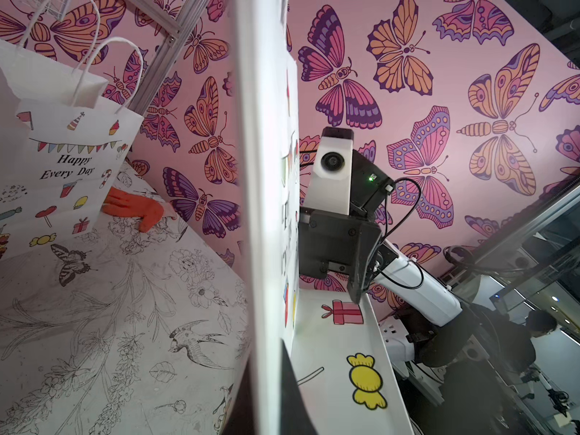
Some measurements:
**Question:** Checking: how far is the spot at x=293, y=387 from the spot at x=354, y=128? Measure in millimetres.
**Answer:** roughly 670mm

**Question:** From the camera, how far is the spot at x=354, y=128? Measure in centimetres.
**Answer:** roughly 66.2cm

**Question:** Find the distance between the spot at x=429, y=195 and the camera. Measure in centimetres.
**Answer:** roughly 67.6cm

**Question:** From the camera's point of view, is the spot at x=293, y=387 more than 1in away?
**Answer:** yep

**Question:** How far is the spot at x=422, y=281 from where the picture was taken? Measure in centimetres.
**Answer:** roughly 40.0cm

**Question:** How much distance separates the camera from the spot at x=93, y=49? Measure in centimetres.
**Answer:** roughly 52.1cm

